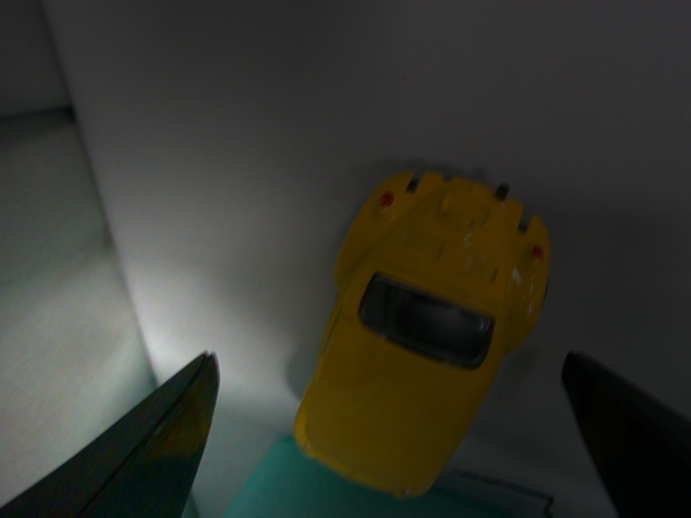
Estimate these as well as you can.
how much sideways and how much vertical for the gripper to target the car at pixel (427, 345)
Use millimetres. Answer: Right by 7mm, up by 13mm.
